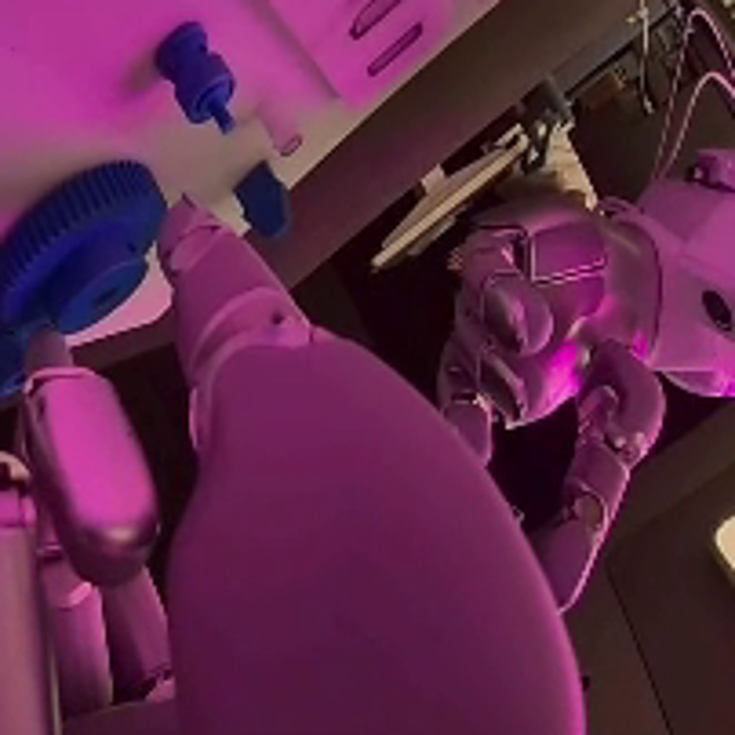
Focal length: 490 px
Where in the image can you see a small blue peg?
(201, 81)

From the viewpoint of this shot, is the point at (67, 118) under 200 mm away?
yes

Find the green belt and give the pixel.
not visible

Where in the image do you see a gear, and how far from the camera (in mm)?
(74, 252), 112 mm

